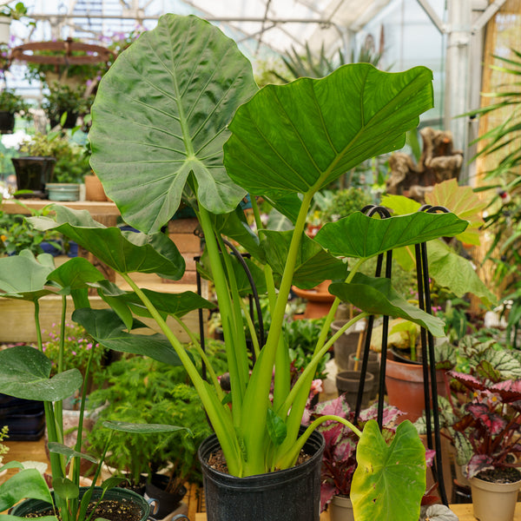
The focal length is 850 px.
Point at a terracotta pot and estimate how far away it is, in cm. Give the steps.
Pixel: (408, 387)
Endpoints: (387, 353), (422, 412)
Size in pixels = sqrt((422 - 387)**2 + (412 - 353)**2) = 69 px
Actual size ~ 21.0 cm
Distance from the camera = focal length * actual size / size in pixels = 850 * 21.0 / 69 = 258.7 cm
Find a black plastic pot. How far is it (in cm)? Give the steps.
Pixel: (264, 489)
Endpoints: (204, 491), (319, 486)
Size in pixels = sqrt((319 - 204)**2 + (491 - 486)**2) = 115 px
Actual size ~ 21.2 cm
Distance from the camera = focal length * actual size / size in pixels = 850 * 21.2 / 115 = 156.7 cm
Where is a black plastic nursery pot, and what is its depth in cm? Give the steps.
Pixel: (34, 174)
Endpoints: (15, 169), (51, 177)
Size in pixels = sqrt((51 - 15)**2 + (177 - 169)**2) = 37 px
Actual size ~ 13.8 cm
Distance from the camera = focal length * actual size / size in pixels = 850 * 13.8 / 37 = 317.0 cm
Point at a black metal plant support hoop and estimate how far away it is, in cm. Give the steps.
Pixel: (425, 348)
Endpoints: (383, 207), (445, 504)
Size in pixels = sqrt((445 - 383)**2 + (504 - 207)**2) = 303 px
Actual size ~ 65.4 cm
Distance from the camera = focal length * actual size / size in pixels = 850 * 65.4 / 303 = 183.5 cm
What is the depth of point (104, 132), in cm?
156.8
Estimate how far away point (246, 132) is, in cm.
140.8
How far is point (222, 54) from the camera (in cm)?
162.4
